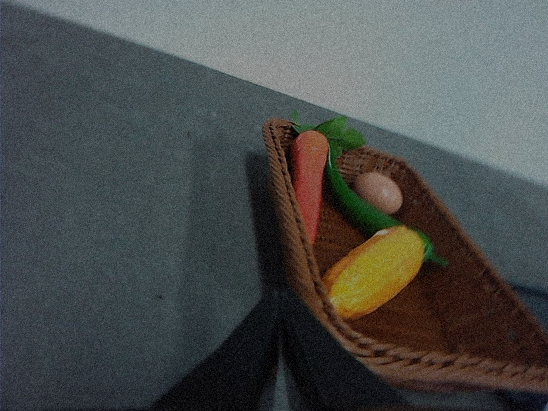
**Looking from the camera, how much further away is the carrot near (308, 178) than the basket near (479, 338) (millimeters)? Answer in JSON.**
{"value_mm": 61}

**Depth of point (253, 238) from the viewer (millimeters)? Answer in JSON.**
{"value_mm": 349}

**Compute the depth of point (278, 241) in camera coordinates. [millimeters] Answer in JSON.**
{"value_mm": 360}

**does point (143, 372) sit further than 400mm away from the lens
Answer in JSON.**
{"value": false}

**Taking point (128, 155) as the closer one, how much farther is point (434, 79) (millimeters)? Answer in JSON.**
{"value_mm": 389}

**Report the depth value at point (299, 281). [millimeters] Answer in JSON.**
{"value_mm": 232}

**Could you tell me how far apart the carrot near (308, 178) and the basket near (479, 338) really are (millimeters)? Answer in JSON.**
{"value_mm": 194}

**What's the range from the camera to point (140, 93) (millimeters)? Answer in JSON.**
{"value_mm": 500}

